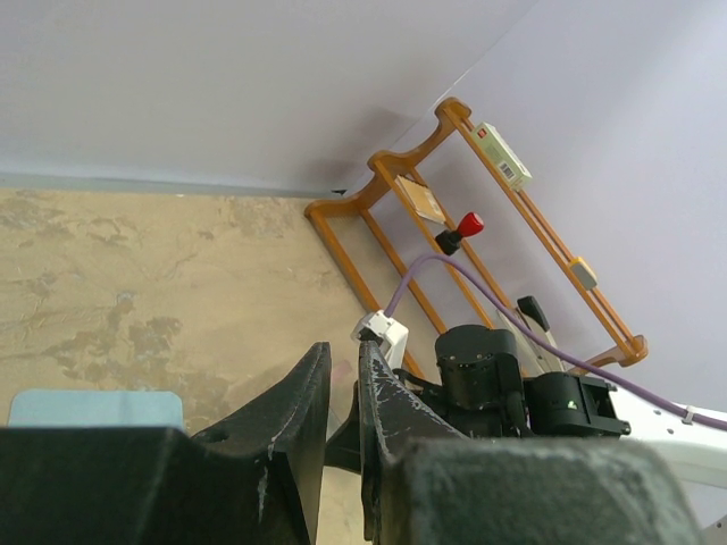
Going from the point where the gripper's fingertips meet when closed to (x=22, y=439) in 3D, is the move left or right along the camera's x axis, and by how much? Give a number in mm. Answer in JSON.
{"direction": "left", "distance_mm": 18}

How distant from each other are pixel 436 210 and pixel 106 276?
53.5 cm

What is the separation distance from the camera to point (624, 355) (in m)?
0.651

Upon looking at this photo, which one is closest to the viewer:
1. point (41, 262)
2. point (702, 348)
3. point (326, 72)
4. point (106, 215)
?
point (41, 262)

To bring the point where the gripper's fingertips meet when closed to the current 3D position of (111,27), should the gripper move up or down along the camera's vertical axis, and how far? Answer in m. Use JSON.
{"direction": "up", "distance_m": 0.238}

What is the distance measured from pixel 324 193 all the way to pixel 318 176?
6.9 cm

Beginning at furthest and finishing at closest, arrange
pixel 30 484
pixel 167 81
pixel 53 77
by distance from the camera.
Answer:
pixel 167 81 > pixel 53 77 > pixel 30 484

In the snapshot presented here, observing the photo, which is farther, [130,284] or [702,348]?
[702,348]

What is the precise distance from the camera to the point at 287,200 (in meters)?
0.786

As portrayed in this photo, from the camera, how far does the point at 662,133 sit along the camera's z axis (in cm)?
67.6

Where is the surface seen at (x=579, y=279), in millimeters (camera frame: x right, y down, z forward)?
(310, 5, 646)

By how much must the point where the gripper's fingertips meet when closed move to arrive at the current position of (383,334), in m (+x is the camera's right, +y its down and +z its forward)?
(0.022, 0.030, 0.274)

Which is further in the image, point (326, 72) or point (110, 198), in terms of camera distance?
point (326, 72)

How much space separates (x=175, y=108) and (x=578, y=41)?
637 millimetres

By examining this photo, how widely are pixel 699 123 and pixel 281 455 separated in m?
0.816

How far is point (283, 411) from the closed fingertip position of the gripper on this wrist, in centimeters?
6.3

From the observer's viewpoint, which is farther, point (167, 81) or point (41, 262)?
point (167, 81)

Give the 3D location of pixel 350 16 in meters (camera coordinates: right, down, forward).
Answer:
(-0.023, -0.311, 0.524)

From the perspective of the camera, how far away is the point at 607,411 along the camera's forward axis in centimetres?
37.6

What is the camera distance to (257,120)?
593 millimetres

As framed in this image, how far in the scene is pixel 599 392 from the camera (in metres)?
0.391

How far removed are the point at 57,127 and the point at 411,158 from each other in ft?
1.789

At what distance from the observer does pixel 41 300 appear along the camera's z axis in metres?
0.397

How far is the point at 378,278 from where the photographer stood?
831mm

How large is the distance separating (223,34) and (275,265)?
0.314 meters

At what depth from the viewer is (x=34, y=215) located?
43.7 cm

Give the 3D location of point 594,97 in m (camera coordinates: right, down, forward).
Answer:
(0.369, -0.294, 0.716)
